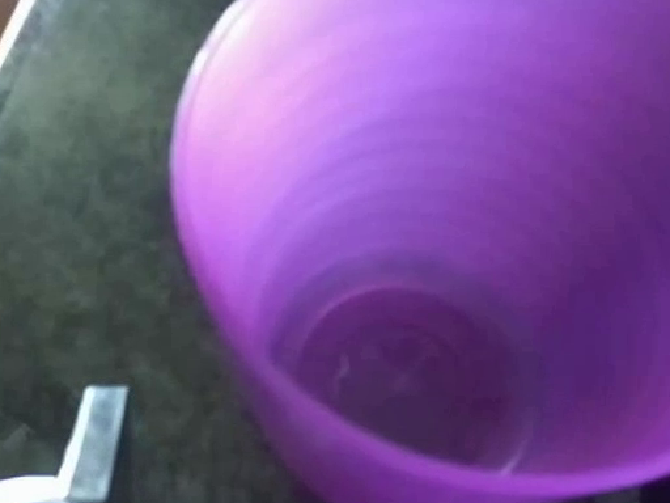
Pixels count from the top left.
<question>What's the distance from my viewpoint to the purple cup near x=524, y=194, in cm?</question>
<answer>16.8 cm</answer>
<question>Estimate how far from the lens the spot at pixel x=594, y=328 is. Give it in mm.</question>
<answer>168 mm</answer>
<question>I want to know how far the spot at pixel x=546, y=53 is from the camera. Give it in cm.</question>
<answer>14.4 cm</answer>
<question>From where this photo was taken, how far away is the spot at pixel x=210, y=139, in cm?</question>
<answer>12.0 cm</answer>
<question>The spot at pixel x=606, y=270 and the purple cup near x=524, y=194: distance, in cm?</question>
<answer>1.8 cm</answer>
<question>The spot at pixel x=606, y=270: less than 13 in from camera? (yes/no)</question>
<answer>yes</answer>
